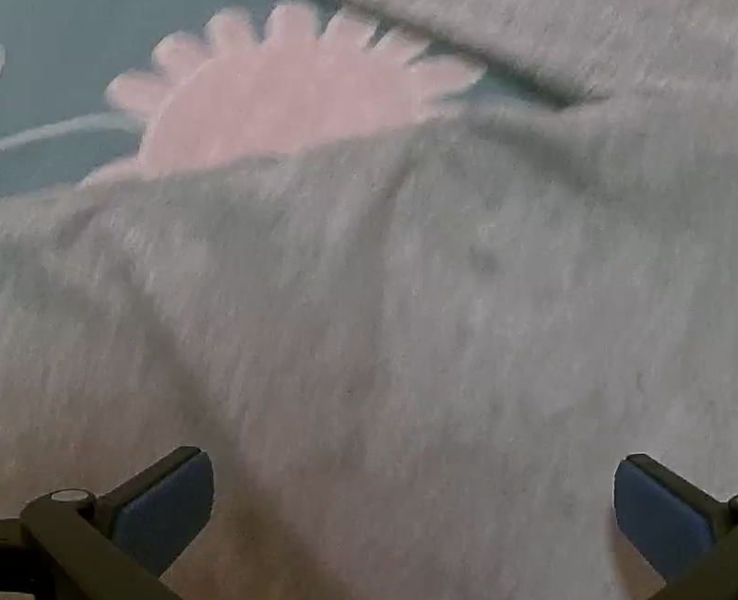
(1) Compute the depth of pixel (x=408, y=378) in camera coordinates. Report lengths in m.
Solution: 0.187
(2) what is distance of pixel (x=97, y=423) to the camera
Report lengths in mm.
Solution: 193
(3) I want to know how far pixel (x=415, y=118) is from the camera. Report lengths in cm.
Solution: 22.7
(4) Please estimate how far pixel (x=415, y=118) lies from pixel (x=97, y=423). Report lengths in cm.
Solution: 14.2
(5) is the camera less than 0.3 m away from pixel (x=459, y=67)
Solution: Yes
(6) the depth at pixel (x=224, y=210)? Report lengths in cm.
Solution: 21.5
